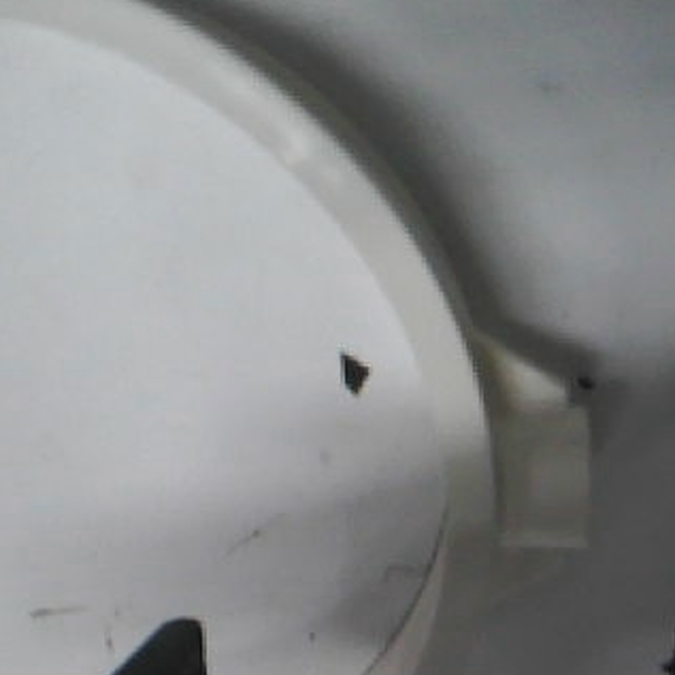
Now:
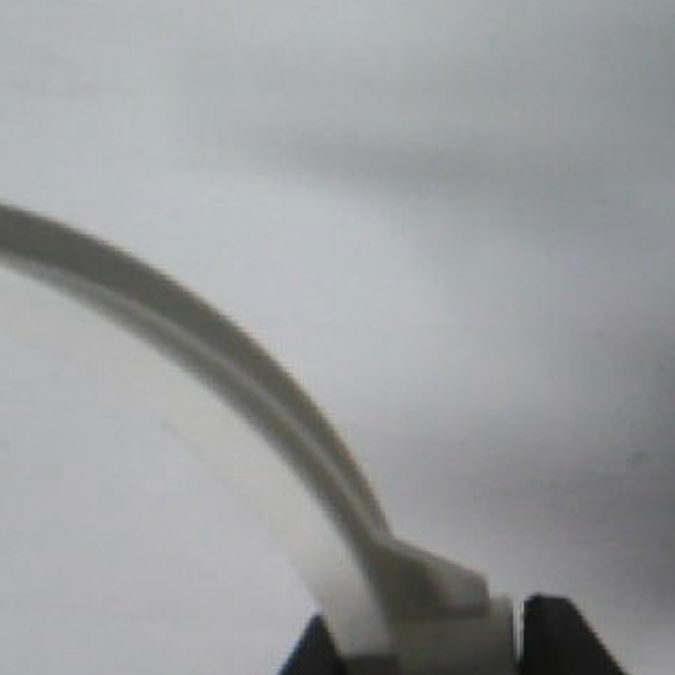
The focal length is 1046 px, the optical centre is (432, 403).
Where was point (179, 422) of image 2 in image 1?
moved
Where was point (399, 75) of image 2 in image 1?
out of view
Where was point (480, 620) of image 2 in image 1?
moved
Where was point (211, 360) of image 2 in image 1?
moved
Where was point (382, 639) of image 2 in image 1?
moved
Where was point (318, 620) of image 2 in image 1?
on the gripper
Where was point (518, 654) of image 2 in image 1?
on the gripper
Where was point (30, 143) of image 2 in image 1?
out of view
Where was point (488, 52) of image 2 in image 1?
out of view
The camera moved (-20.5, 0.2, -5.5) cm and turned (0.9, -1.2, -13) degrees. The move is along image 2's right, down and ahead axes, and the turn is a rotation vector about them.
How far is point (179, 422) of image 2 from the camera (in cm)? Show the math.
Same point in image 1: it moved, so can't triangulate
Depth by eye ≈ 9.5 cm
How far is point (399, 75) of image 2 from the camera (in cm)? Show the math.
Same point in image 1: out of view, so can't triangulate
Depth by eye ≈ 20.6 cm
